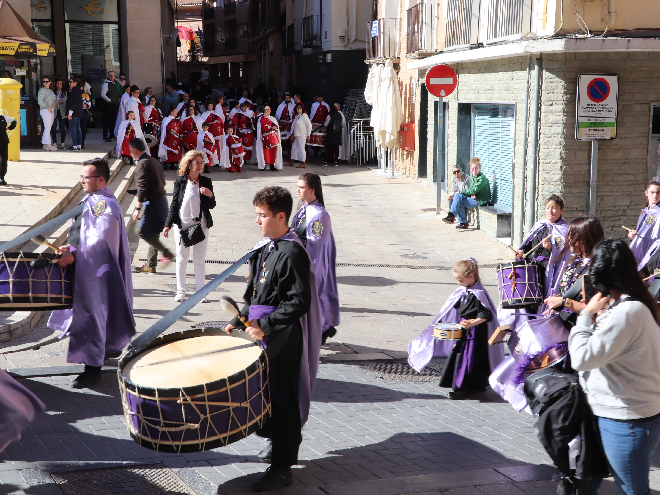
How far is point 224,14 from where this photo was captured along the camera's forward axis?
63.6 meters

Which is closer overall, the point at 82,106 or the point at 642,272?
the point at 642,272

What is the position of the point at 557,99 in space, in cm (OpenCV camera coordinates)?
(365, -237, 1214)

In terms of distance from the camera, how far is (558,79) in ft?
39.5

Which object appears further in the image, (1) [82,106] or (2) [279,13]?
(2) [279,13]

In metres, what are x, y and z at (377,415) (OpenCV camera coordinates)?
(0.37, 1.31, 5.89)

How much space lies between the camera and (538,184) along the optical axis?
499 inches

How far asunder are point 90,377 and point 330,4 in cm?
2521

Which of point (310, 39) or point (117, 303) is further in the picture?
point (310, 39)

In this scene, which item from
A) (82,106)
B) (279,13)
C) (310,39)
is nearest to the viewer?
(82,106)

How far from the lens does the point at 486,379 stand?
21.2 ft

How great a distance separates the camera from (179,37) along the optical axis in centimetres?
6895

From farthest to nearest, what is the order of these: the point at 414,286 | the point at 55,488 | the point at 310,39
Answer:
the point at 310,39
the point at 414,286
the point at 55,488

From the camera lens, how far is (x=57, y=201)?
13.4 meters

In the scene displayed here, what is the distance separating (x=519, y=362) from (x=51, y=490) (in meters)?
2.95

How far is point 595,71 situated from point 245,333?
952 cm

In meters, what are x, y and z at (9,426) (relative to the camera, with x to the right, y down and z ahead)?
(-1.84, 1.03, 4.35)

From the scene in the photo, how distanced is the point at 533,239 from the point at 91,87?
77.4 feet

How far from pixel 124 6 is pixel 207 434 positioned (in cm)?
2919

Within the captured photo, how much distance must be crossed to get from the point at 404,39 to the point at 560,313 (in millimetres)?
18562

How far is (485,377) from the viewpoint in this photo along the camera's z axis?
254 inches

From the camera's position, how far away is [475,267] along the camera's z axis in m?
6.58

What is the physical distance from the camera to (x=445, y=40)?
691 inches
